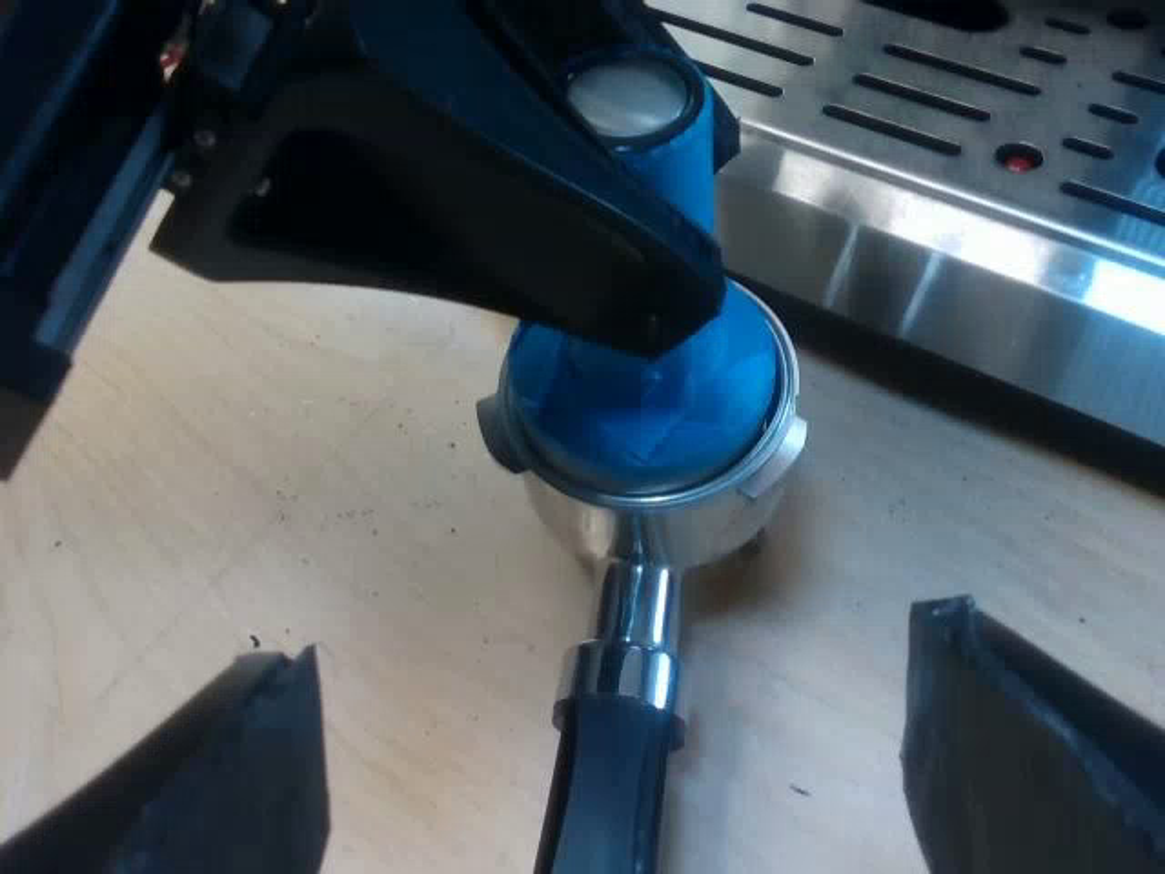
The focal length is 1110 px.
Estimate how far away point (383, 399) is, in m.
0.31
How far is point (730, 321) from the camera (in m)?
0.20
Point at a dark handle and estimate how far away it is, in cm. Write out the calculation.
Pixel: (605, 809)
Edges: (553, 781), (661, 797)
Span in pixels = √((661 − 553)² + (797 − 781)²) = 109 px
Real span ≈ 2.0 cm
Depth = focal length × real span ÷ span in pixels = 1110 × 2.0 ÷ 109 = 20.4 cm
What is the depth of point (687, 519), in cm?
21.2
